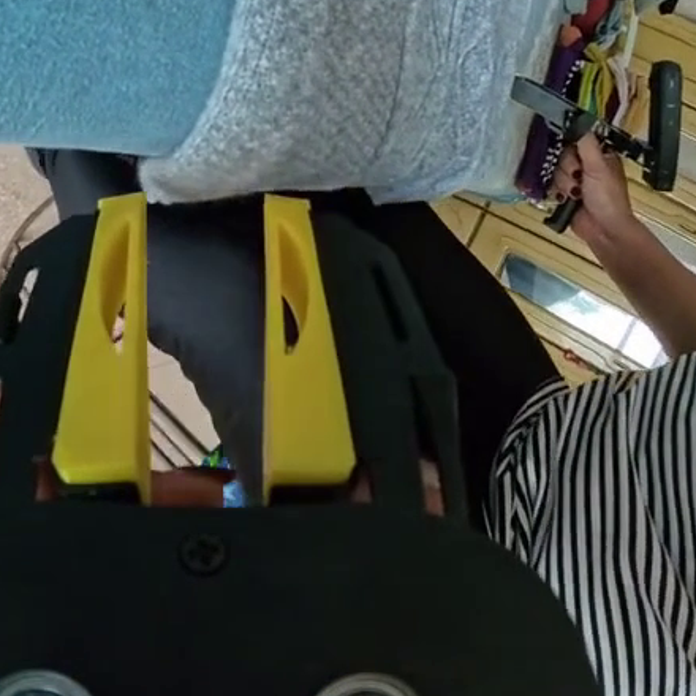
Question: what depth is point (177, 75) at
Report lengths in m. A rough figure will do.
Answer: Approximately 0.12 meters

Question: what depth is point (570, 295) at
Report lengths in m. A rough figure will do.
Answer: Approximately 2.27 meters

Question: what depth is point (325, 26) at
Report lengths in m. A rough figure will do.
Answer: Approximately 0.16 meters

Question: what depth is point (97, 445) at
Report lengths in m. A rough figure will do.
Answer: Approximately 0.06 meters

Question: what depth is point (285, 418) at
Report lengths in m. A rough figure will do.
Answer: Approximately 0.08 meters

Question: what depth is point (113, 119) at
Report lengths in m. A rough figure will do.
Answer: Approximately 0.12 meters

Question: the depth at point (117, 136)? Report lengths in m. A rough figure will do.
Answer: Approximately 0.13 meters

